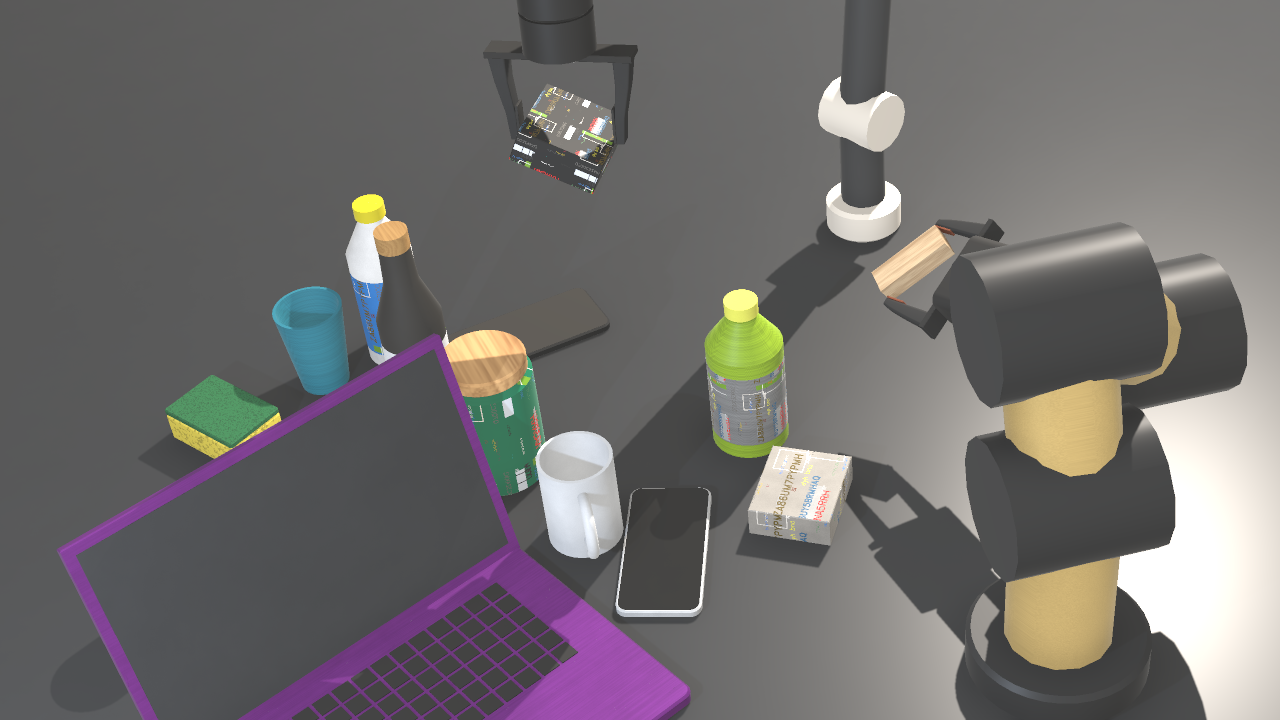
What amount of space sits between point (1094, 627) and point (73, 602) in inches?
34.16

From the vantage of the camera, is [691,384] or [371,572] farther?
[691,384]

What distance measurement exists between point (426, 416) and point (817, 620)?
36.2 centimetres

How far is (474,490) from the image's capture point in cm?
155.4

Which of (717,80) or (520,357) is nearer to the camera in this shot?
(520,357)

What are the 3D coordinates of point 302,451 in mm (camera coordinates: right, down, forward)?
(-266, 72, 1451)

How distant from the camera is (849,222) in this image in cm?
189.0

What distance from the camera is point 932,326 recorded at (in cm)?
157.3

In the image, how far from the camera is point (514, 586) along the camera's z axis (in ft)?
5.106

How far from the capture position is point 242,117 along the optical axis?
7.298ft

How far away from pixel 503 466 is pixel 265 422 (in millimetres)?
251

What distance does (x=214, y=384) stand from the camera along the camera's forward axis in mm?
1770

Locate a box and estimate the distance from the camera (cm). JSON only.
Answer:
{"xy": [800, 495], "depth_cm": 158.4}

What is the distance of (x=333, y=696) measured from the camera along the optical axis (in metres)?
1.481

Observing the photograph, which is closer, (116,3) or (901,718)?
(901,718)

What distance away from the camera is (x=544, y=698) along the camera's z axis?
1.458 meters

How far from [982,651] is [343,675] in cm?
51.3

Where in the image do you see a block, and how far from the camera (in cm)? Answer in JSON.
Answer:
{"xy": [913, 262], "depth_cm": 161.9}

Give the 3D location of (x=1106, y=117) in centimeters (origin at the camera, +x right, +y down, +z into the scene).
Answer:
(51.8, -26.9, 204.2)
